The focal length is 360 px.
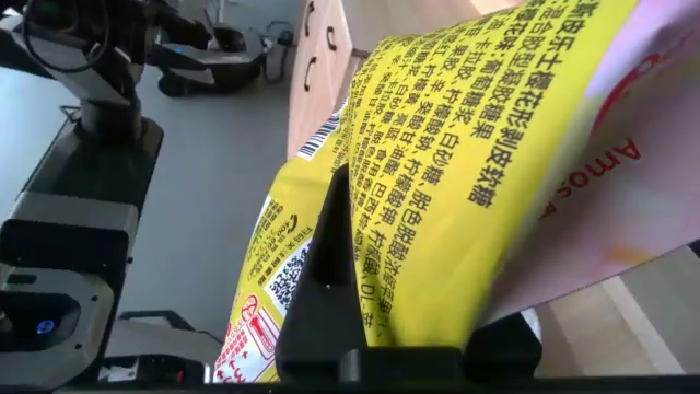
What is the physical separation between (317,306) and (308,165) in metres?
0.066

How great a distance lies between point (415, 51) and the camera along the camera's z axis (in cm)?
9.9

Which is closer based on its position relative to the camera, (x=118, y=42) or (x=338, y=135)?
(x=338, y=135)

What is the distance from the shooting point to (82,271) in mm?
509

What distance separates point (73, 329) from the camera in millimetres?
451

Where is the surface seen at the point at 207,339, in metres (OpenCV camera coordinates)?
(-0.462, 0.475, 1.156)

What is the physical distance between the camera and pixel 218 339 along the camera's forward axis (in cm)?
117.1

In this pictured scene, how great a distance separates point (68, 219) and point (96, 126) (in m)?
0.176

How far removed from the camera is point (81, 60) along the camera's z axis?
50.5cm

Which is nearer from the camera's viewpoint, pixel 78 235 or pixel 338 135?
pixel 338 135

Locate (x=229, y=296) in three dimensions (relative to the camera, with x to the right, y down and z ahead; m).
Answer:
(-0.433, 0.368, 1.285)

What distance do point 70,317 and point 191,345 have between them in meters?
0.760

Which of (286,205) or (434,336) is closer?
(434,336)

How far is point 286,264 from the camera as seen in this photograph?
0.117 m

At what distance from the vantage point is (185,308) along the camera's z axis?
4.050ft

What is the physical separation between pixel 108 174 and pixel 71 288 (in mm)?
202

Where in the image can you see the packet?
(470, 174)

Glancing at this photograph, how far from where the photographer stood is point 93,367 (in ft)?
1.457
